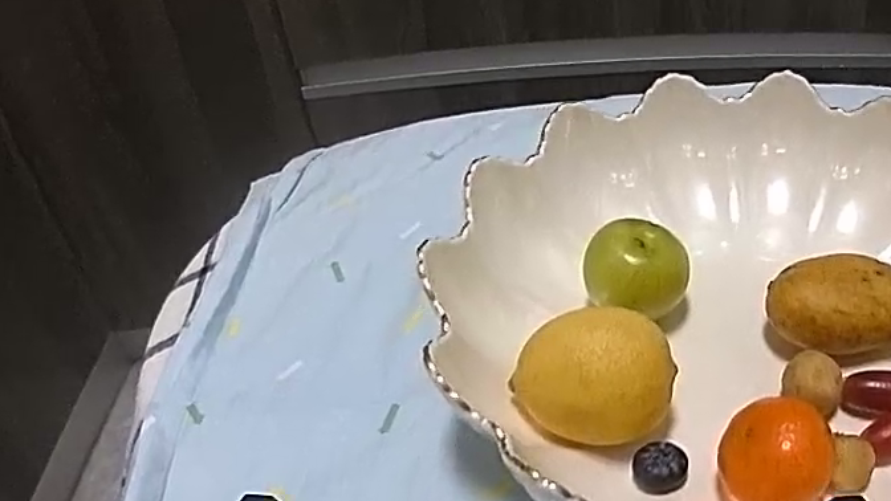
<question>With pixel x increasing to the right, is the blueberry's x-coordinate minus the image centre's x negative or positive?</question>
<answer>positive</answer>
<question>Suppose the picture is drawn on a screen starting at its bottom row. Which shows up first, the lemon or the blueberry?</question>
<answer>the blueberry</answer>
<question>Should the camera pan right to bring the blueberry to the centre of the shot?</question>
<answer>yes</answer>
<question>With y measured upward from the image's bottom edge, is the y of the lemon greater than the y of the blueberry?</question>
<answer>yes</answer>
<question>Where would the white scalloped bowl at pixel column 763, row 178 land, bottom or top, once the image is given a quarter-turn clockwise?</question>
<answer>bottom</answer>
